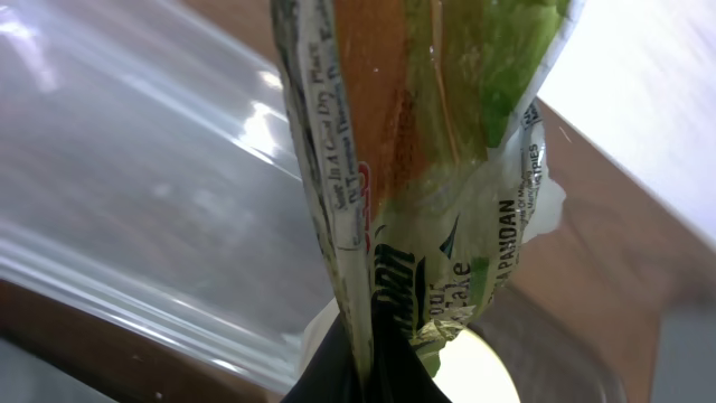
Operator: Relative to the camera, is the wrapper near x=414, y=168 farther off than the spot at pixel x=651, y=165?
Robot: no
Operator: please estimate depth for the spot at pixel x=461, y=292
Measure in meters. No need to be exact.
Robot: approx. 0.11 m
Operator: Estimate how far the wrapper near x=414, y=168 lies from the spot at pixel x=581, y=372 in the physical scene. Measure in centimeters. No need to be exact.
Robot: approx. 37 cm
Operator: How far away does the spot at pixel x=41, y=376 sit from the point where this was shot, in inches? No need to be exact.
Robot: approx. 8 in
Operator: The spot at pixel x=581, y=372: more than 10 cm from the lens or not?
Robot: yes
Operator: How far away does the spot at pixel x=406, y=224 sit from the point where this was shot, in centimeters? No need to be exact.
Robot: approx. 10 cm
